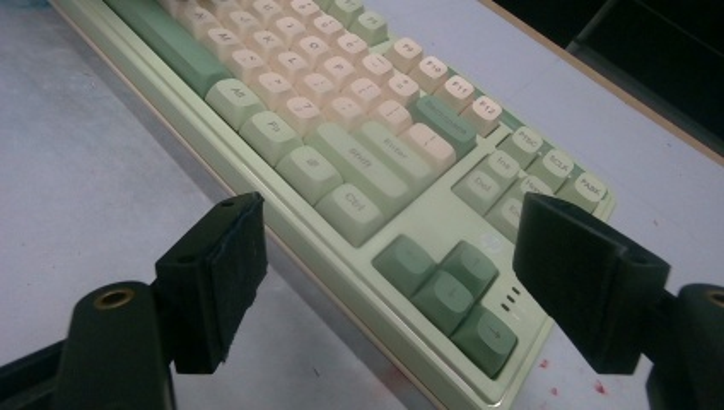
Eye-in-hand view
(1) If I drew a straight line from the surface at (274,356) to the surface at (233,214), how long would it be?
Options: 0.067 m | 0.142 m
Solution: 0.067 m
(2) please estimate depth for the surface at (233,214)
Options: 0.026 m | 0.047 m | 0.085 m | 0.014 m
Solution: 0.085 m
(3) Need the closer of the surface at (197,253) and the surface at (408,369) to the camera.
Options: the surface at (197,253) | the surface at (408,369)
Solution: the surface at (197,253)
(4) Estimate, in the real 3D scene, the distance from the surface at (197,253) to the surface at (202,320).
Solution: 0.012 m
(5) Depth-wise, how much farther is the surface at (274,356) than the surface at (202,320)?
Options: 0.062 m | 0.029 m | 0.133 m | 0.287 m
Solution: 0.062 m
